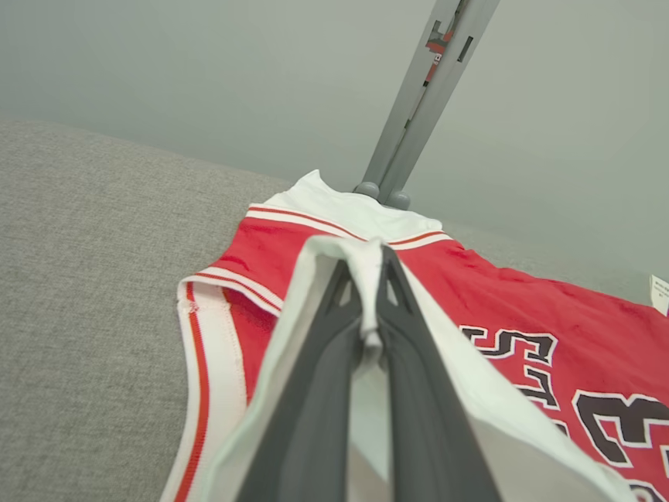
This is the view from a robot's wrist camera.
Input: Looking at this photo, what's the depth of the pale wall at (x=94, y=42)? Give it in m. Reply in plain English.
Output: Estimated at 0.468 m.
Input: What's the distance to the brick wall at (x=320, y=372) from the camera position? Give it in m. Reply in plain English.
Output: There isn't a brick wall in this view.
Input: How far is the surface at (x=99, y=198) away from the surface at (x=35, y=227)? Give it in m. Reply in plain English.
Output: roughly 0.039 m
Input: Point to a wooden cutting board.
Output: I can't tell, because I don't see any wooden cutting board.
